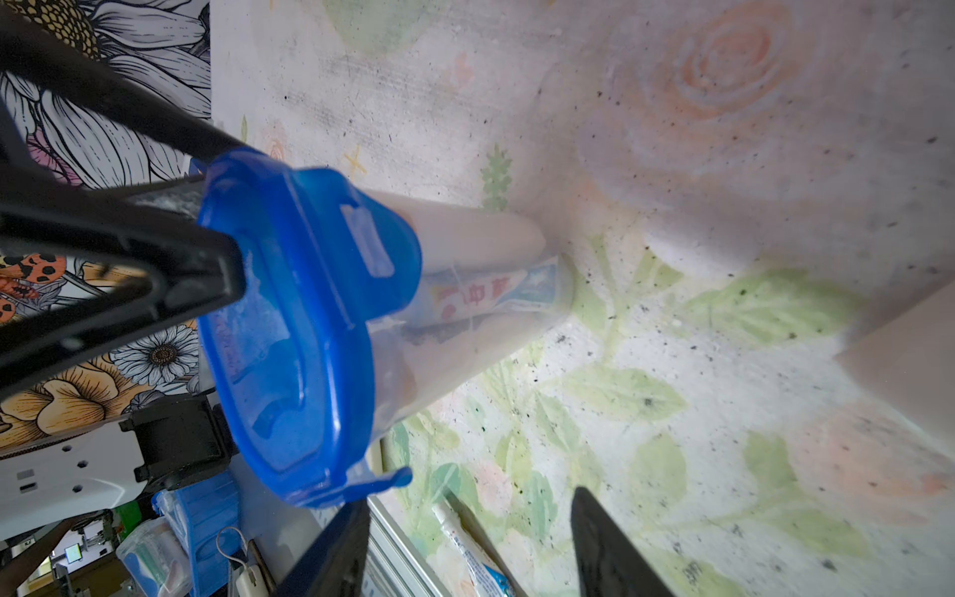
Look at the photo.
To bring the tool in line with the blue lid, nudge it left.
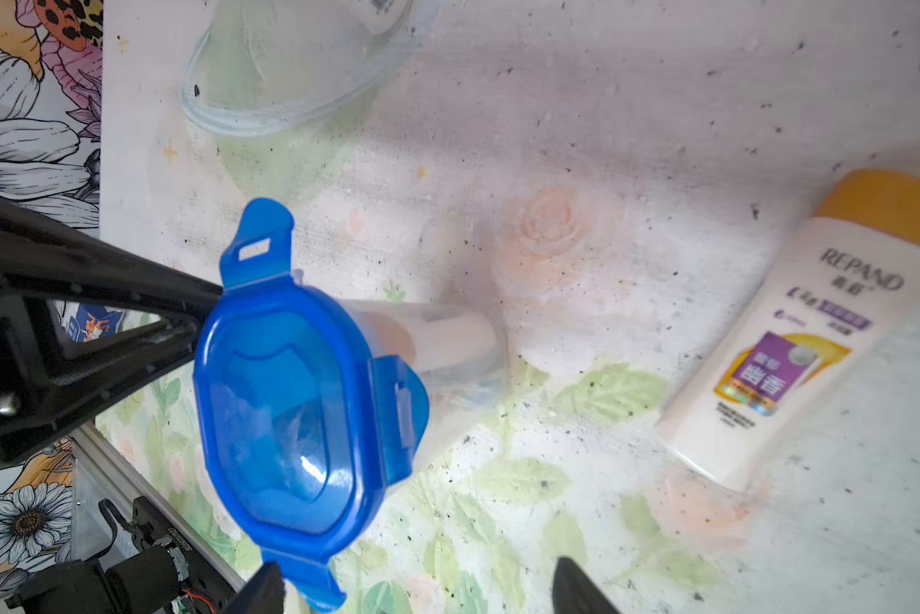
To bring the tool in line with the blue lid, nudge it left.
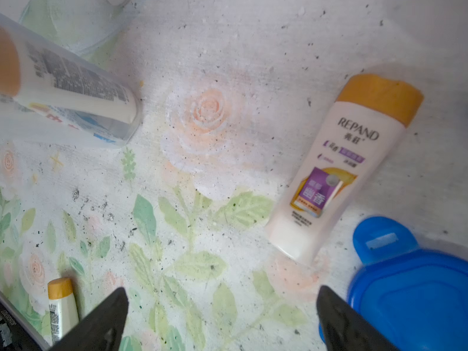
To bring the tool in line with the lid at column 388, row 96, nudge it right.
